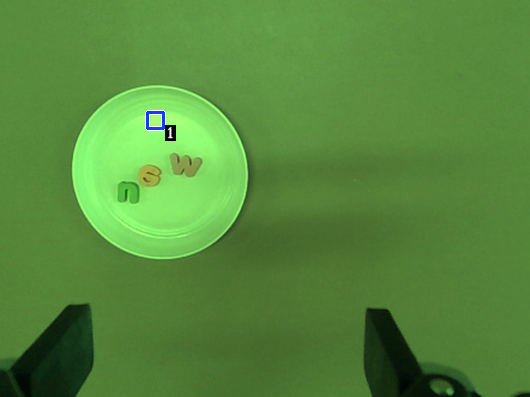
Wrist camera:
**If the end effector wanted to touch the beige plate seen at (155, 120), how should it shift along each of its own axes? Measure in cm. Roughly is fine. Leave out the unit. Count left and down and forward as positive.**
[+11, -5, +38]

